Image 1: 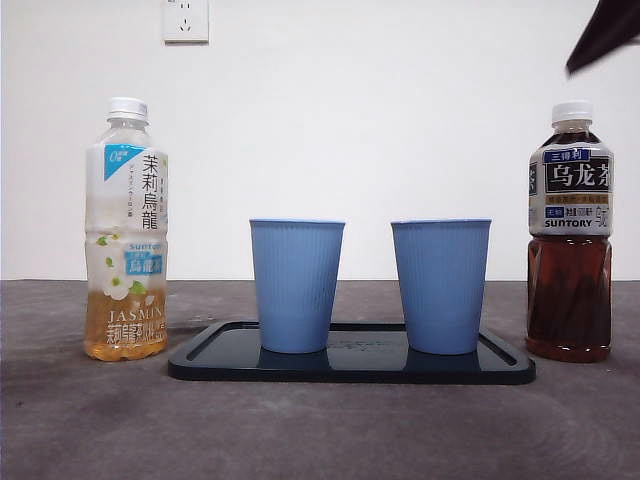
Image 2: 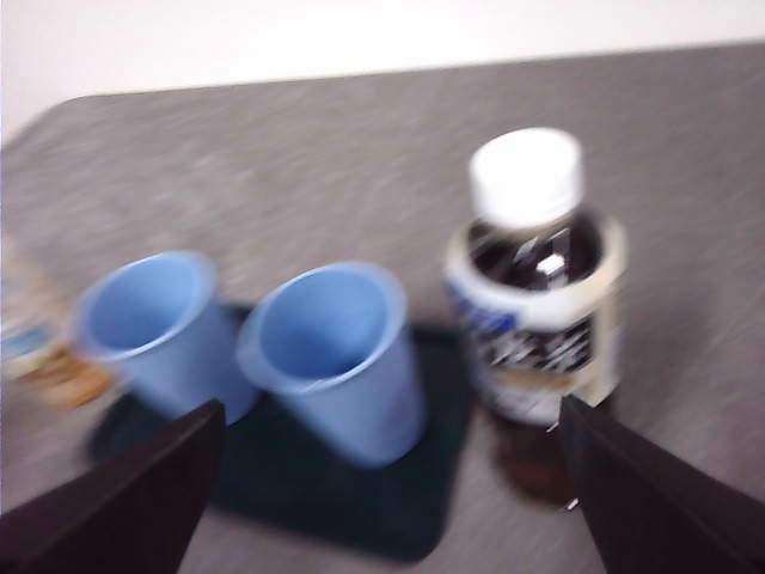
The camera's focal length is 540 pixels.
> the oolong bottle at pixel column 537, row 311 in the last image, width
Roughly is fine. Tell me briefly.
It's about 6 centimetres across.
